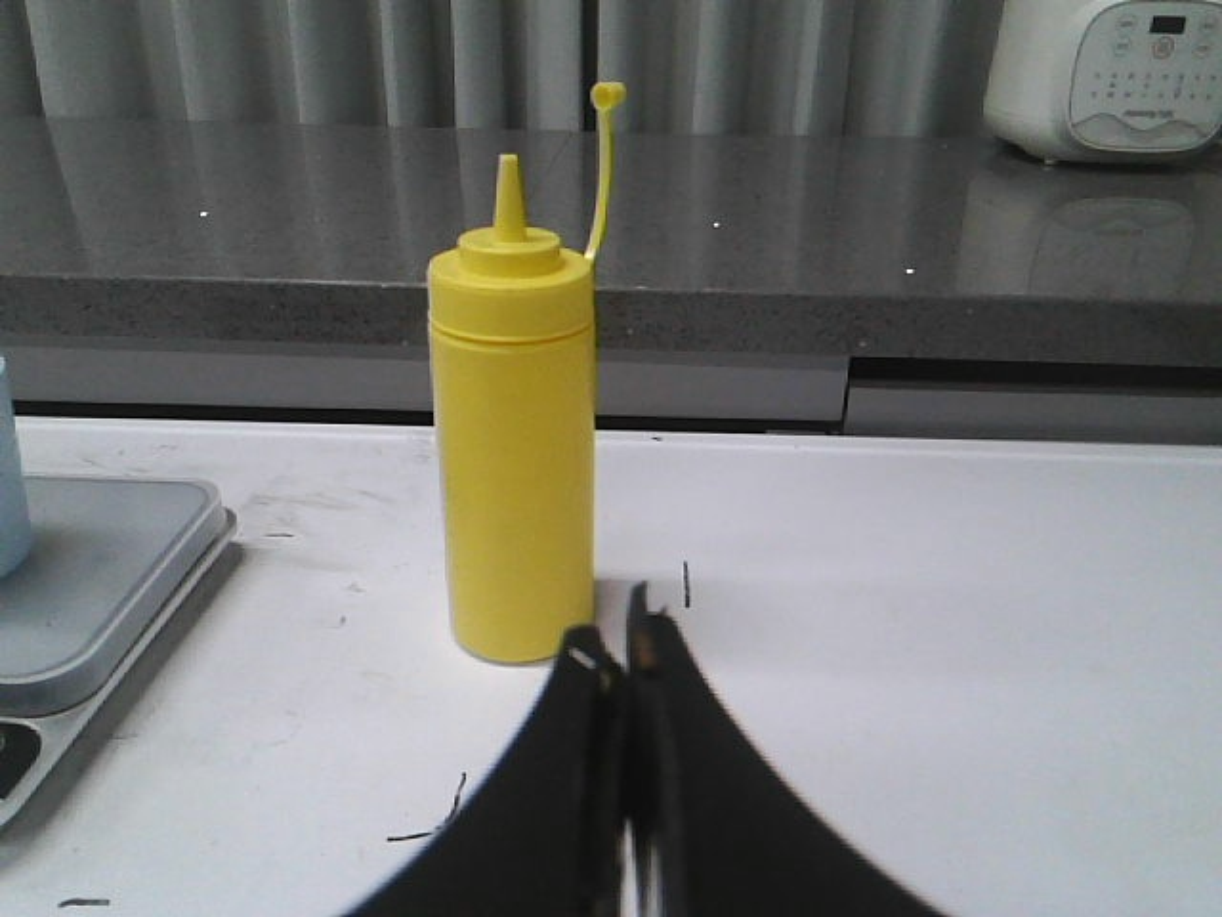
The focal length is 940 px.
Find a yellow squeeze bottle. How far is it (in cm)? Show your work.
Location: (510, 461)
Opposite edges: (430, 366), (596, 376)
Size in the image = √((596 − 430)² + (376 − 366)²) = 166 px
Physical size ≈ 6.2 cm
Distance from the camera = focal length × physical size ÷ size in the image = 940 × 6.2 ÷ 166 = 35.1 cm
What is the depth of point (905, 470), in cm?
55.7
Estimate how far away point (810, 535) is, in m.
0.49
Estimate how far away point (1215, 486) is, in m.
0.54
